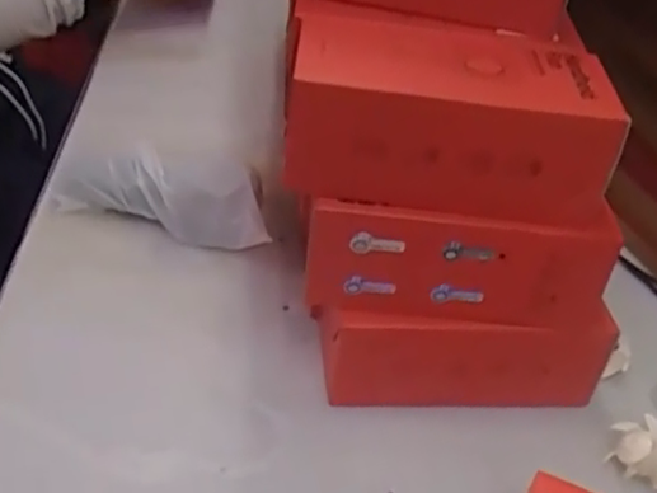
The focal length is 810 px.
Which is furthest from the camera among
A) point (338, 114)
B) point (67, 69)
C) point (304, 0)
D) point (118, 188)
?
point (67, 69)

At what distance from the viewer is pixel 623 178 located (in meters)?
0.72

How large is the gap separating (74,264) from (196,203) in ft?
0.34

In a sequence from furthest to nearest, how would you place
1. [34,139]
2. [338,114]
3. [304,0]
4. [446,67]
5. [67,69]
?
[34,139] > [67,69] > [304,0] > [446,67] > [338,114]

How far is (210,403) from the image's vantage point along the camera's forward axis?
0.53 m

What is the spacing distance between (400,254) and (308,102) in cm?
10.9

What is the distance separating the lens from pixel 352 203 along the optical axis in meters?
0.47

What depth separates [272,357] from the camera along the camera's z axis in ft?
1.83

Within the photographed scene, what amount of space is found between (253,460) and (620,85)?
0.47 m

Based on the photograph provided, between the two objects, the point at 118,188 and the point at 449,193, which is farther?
the point at 118,188

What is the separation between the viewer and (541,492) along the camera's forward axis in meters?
0.41

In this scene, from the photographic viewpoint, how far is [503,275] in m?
0.49

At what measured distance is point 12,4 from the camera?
0.80 meters

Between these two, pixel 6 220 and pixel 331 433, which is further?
pixel 6 220

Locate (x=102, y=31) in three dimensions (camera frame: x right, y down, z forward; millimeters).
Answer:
(-249, -238, 900)

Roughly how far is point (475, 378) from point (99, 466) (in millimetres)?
239

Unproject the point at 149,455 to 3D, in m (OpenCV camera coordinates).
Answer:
(-0.107, 0.125, 0.494)

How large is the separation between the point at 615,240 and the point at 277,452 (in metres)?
0.24

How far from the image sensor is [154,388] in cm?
53.4

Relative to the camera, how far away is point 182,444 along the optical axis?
50.0cm

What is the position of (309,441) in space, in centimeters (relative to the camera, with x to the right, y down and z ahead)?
(-1.2, 12.2, 51.1)

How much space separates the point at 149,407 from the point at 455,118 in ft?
0.87

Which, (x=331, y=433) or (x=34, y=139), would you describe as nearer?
(x=331, y=433)
